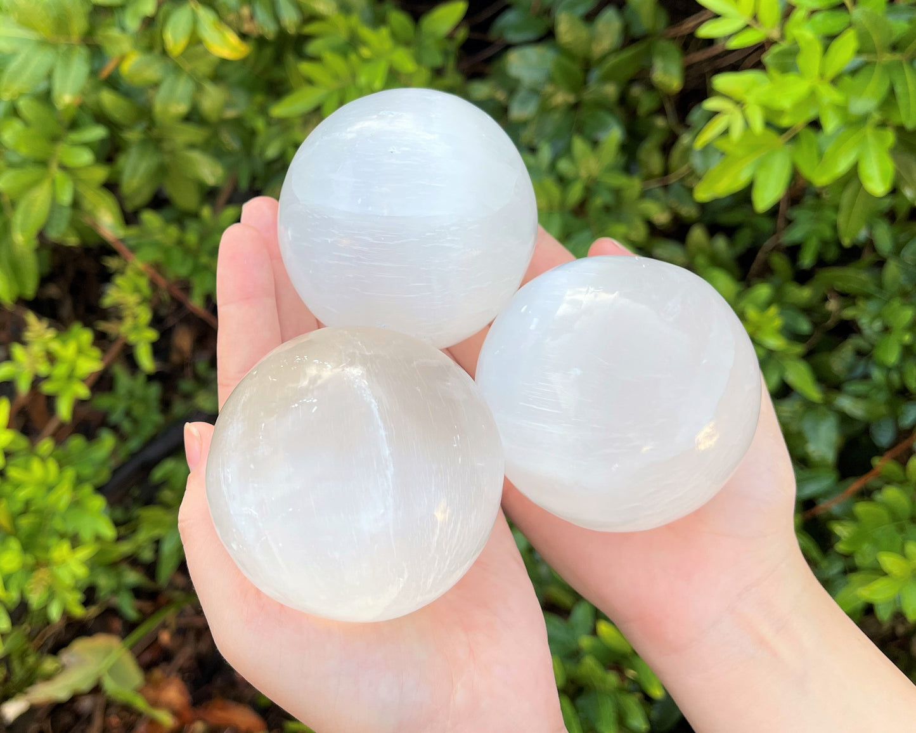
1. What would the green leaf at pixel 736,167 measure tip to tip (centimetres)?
3.3 cm
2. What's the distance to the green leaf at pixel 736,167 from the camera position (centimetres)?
30.1 cm
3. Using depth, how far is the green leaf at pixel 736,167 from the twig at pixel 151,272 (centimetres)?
24.7 cm
